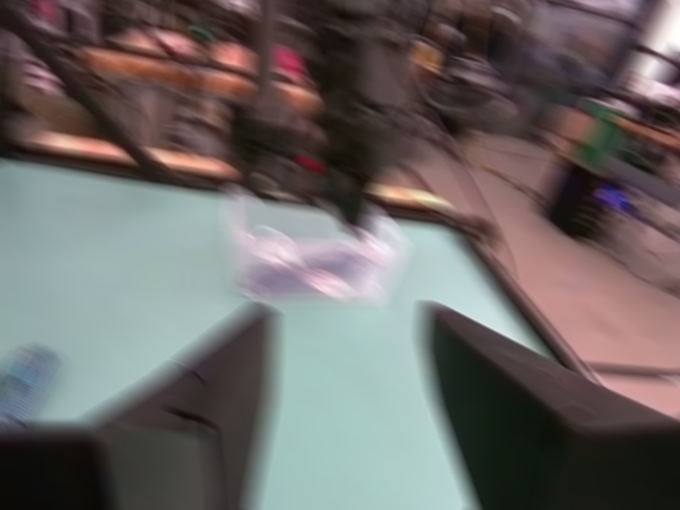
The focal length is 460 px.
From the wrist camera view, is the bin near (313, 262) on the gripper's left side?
Yes
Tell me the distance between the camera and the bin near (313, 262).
About 51 centimeters.
